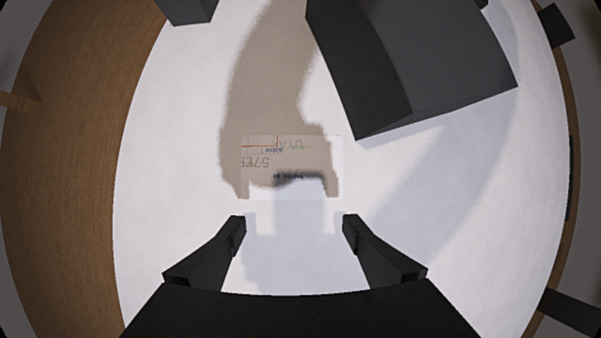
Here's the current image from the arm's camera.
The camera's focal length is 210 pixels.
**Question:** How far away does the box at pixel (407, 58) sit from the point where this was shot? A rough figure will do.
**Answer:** The depth is 8 cm.

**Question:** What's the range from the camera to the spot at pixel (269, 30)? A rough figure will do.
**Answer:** About 18 cm.

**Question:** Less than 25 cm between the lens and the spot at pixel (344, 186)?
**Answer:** yes

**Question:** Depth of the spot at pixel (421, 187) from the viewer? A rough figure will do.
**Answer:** Estimated at 18 cm.

